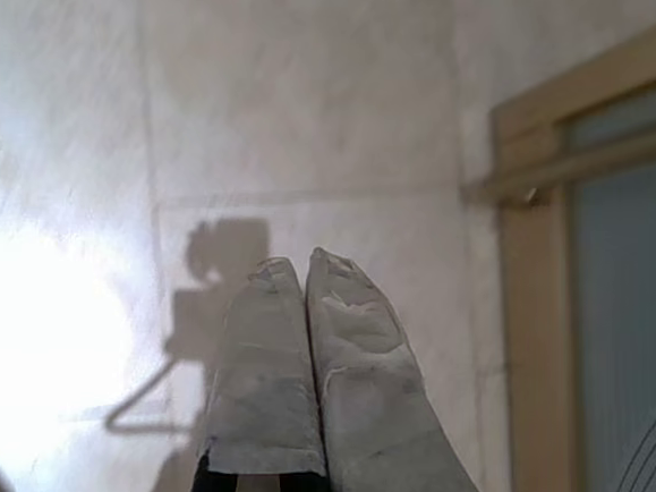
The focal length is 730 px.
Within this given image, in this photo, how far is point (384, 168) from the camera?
2.623 ft

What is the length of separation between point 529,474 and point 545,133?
0.375 meters

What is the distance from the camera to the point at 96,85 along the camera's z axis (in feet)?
2.343

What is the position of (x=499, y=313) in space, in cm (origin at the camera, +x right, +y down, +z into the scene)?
(18.9, 7.8, 84.5)

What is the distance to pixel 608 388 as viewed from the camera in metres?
0.707

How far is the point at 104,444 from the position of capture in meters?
0.691

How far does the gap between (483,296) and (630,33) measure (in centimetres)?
34.6

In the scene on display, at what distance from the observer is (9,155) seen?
0.683m

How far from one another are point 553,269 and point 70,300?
0.487m

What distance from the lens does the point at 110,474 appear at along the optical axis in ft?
2.265

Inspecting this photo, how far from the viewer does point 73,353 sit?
2.254ft

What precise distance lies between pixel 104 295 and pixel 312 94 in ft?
0.981

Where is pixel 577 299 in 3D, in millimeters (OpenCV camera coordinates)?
(246, 56, 762)

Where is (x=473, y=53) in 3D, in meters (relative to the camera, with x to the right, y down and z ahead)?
(0.153, -0.207, 0.837)

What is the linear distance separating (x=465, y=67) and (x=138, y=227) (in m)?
0.396

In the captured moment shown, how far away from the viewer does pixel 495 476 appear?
83.6 centimetres

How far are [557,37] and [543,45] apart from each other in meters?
0.021

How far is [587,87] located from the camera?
0.669 meters
